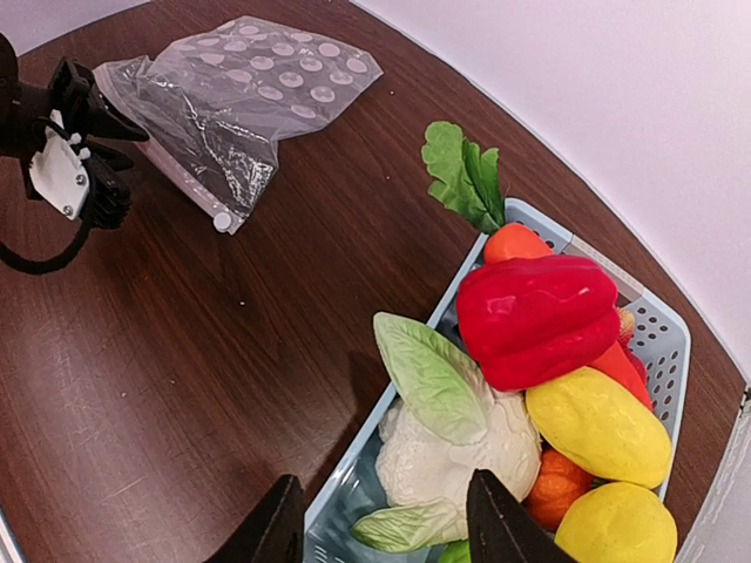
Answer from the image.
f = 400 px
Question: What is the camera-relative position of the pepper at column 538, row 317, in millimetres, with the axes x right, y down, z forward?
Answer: (78, 19, 187)

